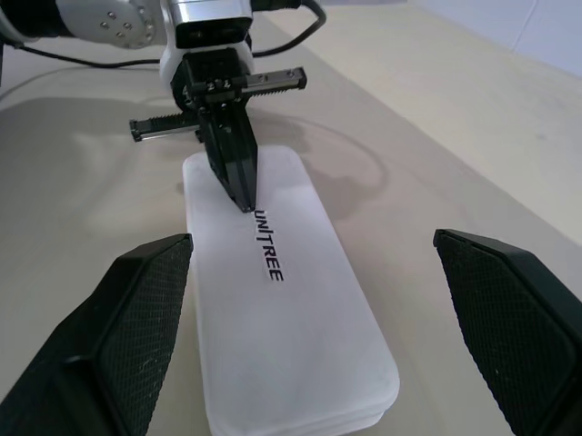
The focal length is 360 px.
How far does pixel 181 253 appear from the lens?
9.4 cm

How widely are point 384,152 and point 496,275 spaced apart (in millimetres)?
277

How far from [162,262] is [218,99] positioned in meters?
0.18

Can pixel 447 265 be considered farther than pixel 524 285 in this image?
Yes

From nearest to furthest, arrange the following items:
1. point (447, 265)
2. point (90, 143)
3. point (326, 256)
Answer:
point (447, 265) < point (326, 256) < point (90, 143)

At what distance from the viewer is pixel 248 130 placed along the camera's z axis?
24.1 cm

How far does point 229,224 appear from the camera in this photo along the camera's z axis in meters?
0.22

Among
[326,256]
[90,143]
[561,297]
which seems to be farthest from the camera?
[90,143]

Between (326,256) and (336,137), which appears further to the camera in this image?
(336,137)

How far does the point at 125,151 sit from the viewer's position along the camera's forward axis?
1.036ft

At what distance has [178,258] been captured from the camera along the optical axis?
9.2cm

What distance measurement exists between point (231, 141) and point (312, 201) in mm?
66

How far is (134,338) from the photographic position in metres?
0.07

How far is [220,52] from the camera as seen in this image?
0.24 meters

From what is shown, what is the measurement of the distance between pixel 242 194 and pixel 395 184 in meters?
0.14

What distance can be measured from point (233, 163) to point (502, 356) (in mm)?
186

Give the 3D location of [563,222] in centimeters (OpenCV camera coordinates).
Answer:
(22.5, 0.5, 28.9)

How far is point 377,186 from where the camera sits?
0.30m

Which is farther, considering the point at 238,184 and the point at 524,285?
the point at 238,184

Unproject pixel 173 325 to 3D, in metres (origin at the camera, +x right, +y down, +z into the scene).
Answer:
(-0.027, 0.026, 0.085)

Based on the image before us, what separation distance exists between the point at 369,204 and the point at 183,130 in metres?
0.15

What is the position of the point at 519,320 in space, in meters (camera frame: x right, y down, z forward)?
(0.044, 0.019, 0.067)

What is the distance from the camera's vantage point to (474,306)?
8.3 cm
